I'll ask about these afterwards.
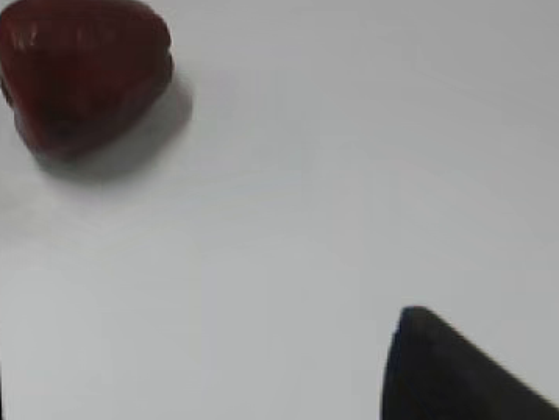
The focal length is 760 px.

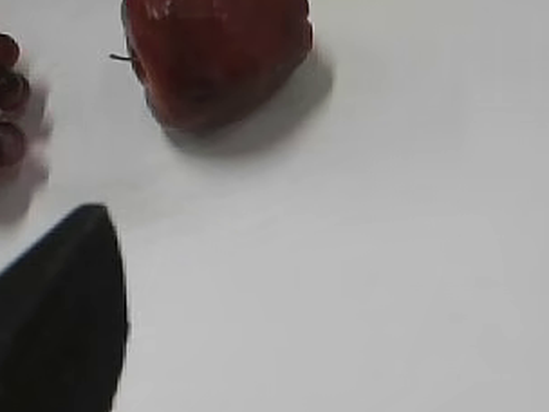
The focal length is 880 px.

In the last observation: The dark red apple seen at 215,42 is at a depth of 35 cm.
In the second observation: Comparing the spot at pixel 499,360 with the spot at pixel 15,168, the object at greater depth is the spot at pixel 15,168.
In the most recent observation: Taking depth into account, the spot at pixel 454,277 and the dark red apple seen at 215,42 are 14 cm apart.
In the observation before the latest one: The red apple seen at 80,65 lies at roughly 32 cm from the camera.
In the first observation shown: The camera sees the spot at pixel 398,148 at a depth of 38 cm.
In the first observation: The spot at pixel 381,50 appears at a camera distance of 41 cm.
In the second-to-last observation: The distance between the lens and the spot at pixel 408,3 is 42 cm.
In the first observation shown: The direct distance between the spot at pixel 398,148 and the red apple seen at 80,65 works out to 16 cm.
